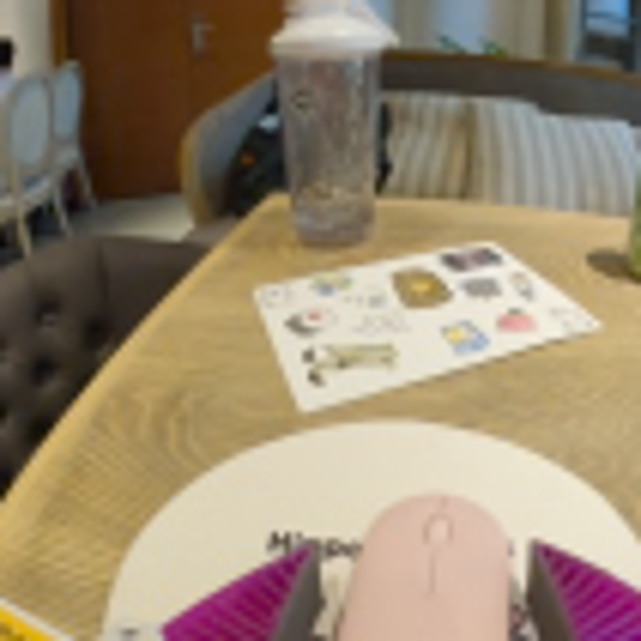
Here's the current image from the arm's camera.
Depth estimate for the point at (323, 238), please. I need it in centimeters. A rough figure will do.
47
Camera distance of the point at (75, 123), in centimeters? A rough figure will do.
283
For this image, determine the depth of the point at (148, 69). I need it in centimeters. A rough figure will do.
288
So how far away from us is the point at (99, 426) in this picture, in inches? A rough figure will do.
12
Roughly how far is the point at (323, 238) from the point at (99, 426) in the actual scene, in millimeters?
254
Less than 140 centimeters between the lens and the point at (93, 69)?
no
